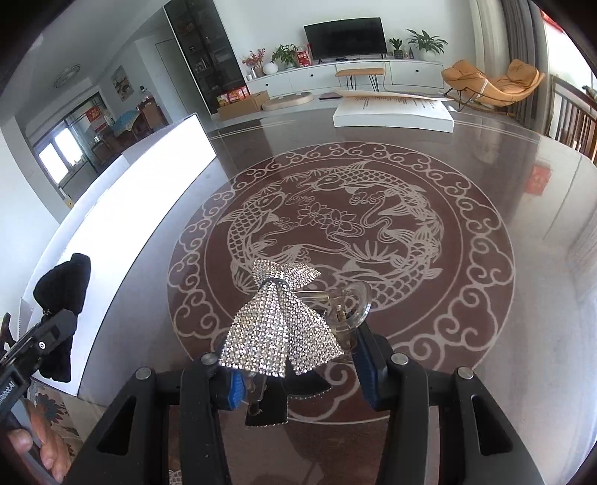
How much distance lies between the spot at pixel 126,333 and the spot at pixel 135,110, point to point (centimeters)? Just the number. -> 484.5
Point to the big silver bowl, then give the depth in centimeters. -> not in the image
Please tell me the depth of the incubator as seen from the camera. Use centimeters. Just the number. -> can't see any incubator
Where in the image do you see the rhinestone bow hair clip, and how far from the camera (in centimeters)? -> 280,329, 8.3 cm
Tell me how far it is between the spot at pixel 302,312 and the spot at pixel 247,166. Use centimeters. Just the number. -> 29.7
